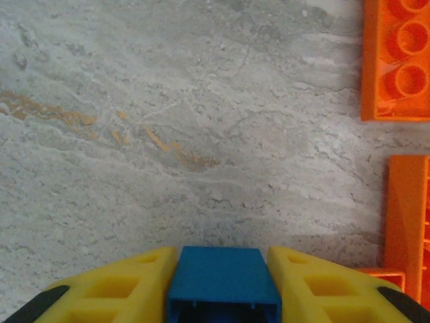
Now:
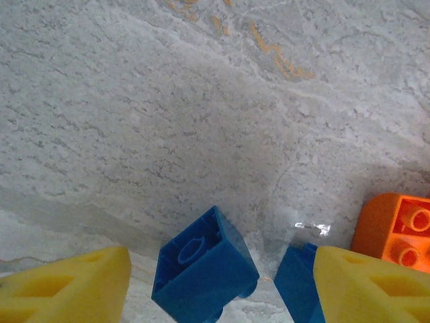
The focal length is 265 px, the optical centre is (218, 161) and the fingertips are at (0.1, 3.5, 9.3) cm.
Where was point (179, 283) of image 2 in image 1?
out of view
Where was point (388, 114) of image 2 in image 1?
[307, 183]
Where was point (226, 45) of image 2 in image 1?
[128, 152]
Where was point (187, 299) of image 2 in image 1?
out of view
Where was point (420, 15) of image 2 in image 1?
[312, 85]
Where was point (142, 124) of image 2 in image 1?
[66, 237]
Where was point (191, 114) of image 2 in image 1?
[108, 219]
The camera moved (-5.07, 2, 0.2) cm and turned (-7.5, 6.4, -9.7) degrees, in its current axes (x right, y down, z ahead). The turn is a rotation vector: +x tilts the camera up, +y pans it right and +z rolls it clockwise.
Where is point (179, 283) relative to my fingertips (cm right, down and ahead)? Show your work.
Same point in image 1: out of view, so can't triangulate
Depth by eye ≈ 8.5 cm
Right of the camera = (x - centre x) × depth / focal length = (179 - 218) × 8.5 / 265 = -1.3 cm
Down from the camera = (y - centre y) × depth / focal length = (283 - 161) × 8.5 / 265 = 3.9 cm
Offset = (right, down, depth) - fingertips = (-1.3, 3.9, 8.5) - (0.1, 3.5, 9.3) = (-1.4, 0.4, -0.8) cm
Would the fingertips close on that exact spot? yes
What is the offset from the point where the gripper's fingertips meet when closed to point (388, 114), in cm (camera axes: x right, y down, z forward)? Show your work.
Same point in image 1: (307, 183)
Lens distortion: small
Corrected for the turn = (307, 183) rotated by (7.5, -6.4, 9.7) degrees = (273, 160)
Parallax in x = 273 - 388 = -115 px
Pixels from centre = 273 - 218 = 55 px
Depth = (focal length × move right - pixels from centre × move ahead) / parallax = (265 × (-5.07) - 55 × 0.2) / (-115) = (-1343.55 - 11) / (-115) = -1354.55 / (-115) = 11.8 cm
Right of the camera = (x - centre x) × depth / focal length = (388 - 218) × 11.8 / 265 = 7.6 cm
Down from the camera = (y - centre y) × depth / focal length = (114 - 161) × 11.8 / 265 = -2.1 cm
Offset = (right, down, depth) - fingertips = (7.6, -2.1, 11.8) - (0.1, 3.5, 9.3) = (7.5, -5.6, 2.5) cm
Would the fingertips close on that exact spot? no
